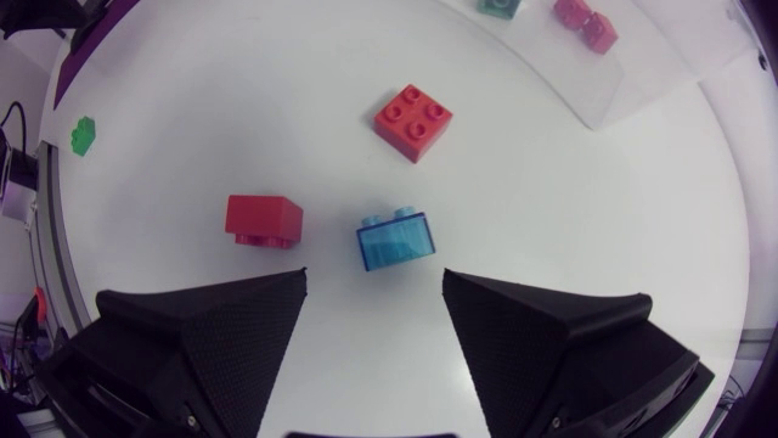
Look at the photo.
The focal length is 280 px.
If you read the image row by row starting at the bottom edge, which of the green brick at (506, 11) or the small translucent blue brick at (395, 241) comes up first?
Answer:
the small translucent blue brick
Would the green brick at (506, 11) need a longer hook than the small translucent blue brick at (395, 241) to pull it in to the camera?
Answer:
yes
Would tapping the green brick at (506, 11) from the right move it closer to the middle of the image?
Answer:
yes
